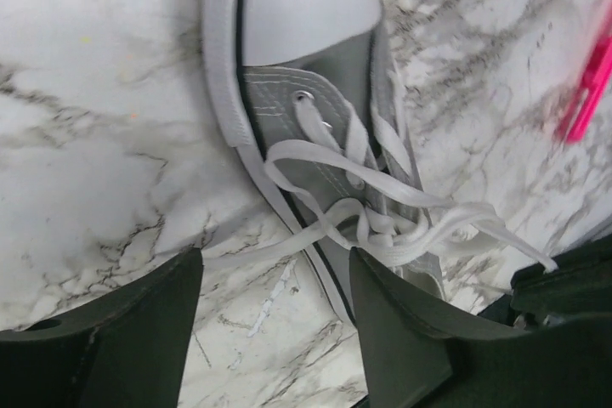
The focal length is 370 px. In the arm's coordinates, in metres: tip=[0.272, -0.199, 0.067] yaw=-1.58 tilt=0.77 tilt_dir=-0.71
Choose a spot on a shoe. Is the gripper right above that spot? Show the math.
Shoe: at (308, 88)
Going straight down, the gripper lands at: (222, 216)
Error right in the image ≈ 0.021 m
Error up in the image ≈ 0.064 m
Image right, in the arm's axes = (cos(yaw), sin(yaw)) = (cos(-1.58), sin(-1.58)) = (-0.009, -1.000)
Image up, in the arm's axes = (-sin(yaw), cos(yaw)) = (1.000, -0.009)
Move = error right × image right + error up × image up = 0.021 × (-0.009, -1.000) + 0.064 × (1.000, -0.009) = (0.064, -0.022) m
Goal = tip + move = (0.272, -0.199) + (0.064, -0.022) = (0.336, -0.221) m
Length of the move = √(0.064² + (-0.022)²) = 0.068 m
Lined up (within 0.02 m)? 0.068 ≥ 0.02, so no
